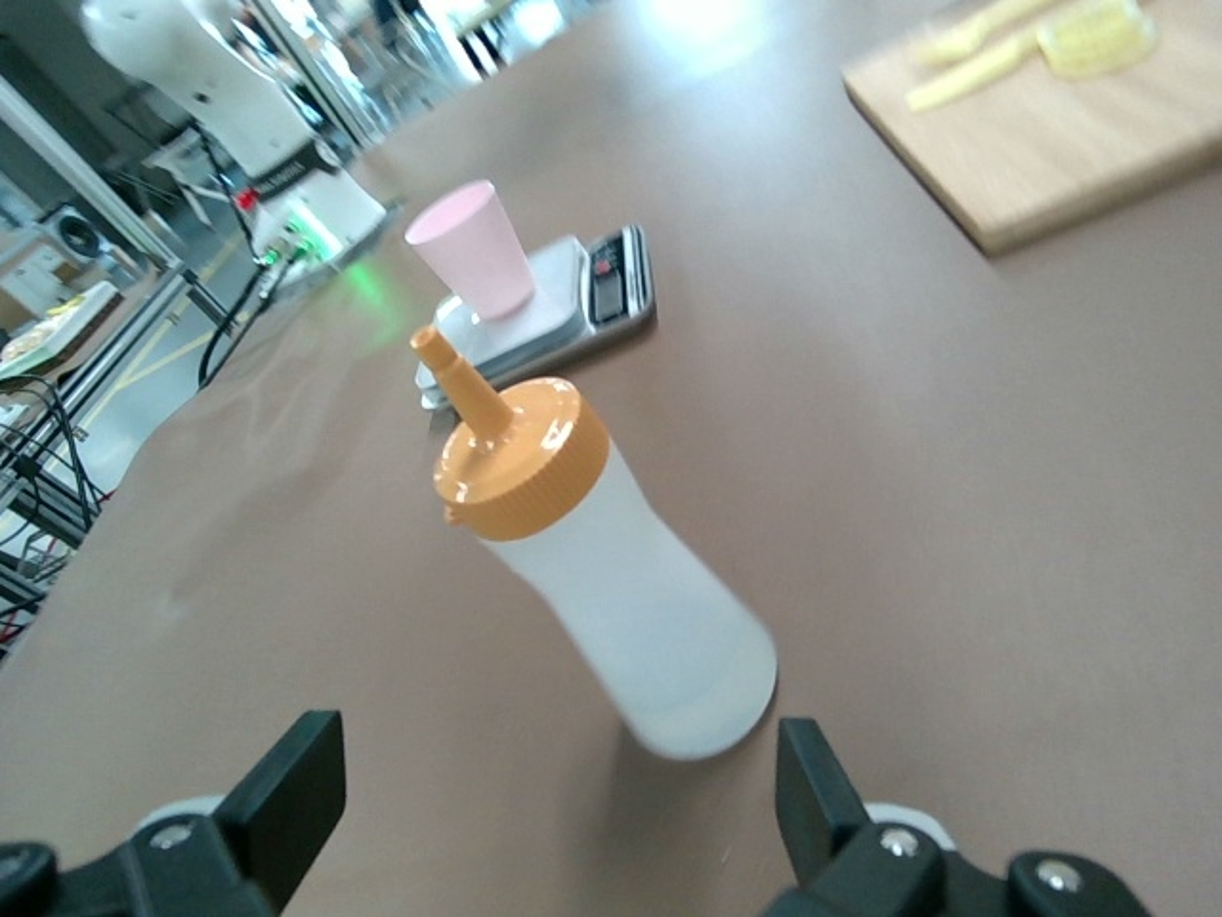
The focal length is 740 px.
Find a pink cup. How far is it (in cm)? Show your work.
Location: (464, 237)
Opposite edges: (441, 196), (501, 316)
Span in the image = sqrt((501 - 441)**2 + (316 - 196)**2) = 134 px
True span ~ 10.4 cm
Depth = focal length * true span / span in the image = 740 * 10.4 / 134 = 57.4 cm
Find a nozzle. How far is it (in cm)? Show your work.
Location: (478, 402)
Opposite edges: (414, 333), (502, 431)
Span in the image = sqrt((502 - 414)**2 + (431 - 333)**2) = 132 px
True span ~ 3.8 cm
Depth = focal length * true span / span in the image = 740 * 3.8 / 132 = 21.3 cm
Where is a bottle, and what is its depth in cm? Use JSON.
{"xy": [531, 472], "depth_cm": 20.9}
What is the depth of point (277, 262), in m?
1.072
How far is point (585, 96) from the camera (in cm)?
107.4
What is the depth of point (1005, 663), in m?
0.268
